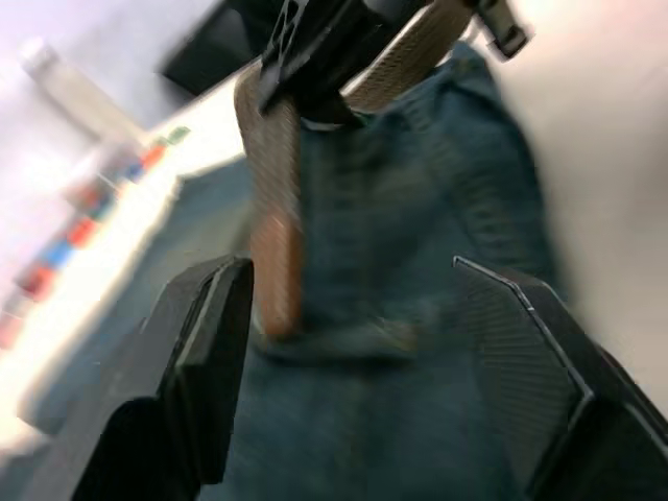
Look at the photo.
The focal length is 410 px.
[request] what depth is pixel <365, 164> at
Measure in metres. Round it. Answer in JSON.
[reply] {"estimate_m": 0.24}
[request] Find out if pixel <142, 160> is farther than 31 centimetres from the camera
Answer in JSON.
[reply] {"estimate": true}
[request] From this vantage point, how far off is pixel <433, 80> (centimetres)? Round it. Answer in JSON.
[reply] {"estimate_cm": 26}
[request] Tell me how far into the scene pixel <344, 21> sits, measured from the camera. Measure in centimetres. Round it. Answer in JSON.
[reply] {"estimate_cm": 15}
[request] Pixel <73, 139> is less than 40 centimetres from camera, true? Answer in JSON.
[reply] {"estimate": false}
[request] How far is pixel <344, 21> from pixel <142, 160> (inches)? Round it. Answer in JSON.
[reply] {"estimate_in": 27}
